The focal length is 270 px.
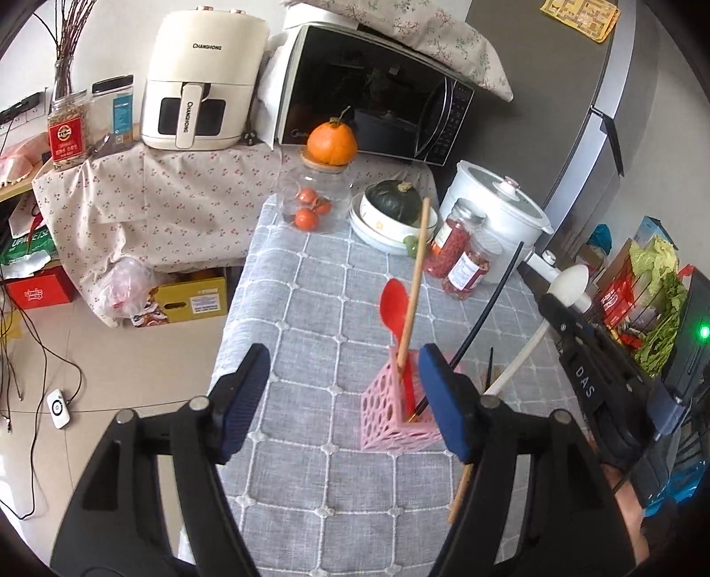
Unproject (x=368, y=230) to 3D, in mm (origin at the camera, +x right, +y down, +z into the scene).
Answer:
(43, -84, 467)

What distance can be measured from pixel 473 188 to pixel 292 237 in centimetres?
33.2

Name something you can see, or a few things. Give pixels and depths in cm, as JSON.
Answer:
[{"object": "grey checked tablecloth", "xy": [311, 284], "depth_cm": 39.2}]

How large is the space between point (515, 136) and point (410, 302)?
73.8 cm

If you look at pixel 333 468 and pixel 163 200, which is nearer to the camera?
pixel 333 468

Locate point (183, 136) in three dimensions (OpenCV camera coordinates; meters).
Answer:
(-0.267, -0.238, 0.353)

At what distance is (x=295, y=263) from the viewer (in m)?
0.411

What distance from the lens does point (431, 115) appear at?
0.530 meters

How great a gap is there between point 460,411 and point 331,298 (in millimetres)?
316

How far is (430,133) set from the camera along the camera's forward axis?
570 millimetres

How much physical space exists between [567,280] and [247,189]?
568mm

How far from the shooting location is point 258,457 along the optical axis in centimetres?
21.0

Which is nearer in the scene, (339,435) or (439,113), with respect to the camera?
(339,435)

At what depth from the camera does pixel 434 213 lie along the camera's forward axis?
500 mm

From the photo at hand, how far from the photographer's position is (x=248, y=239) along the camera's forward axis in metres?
0.597

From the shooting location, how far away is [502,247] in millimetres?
442

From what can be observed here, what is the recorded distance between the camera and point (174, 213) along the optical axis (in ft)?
1.543

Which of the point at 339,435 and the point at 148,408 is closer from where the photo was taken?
the point at 339,435
